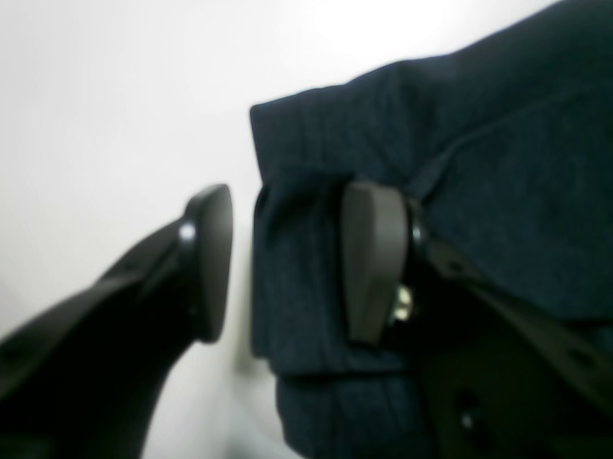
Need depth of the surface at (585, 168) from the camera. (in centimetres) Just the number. 11.6
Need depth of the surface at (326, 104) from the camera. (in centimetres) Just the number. 12.4
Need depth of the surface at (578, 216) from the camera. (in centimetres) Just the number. 11.7
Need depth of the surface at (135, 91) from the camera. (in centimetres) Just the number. 14.5
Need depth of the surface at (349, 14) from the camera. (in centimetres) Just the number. 12.6
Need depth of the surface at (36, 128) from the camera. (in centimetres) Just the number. 15.9
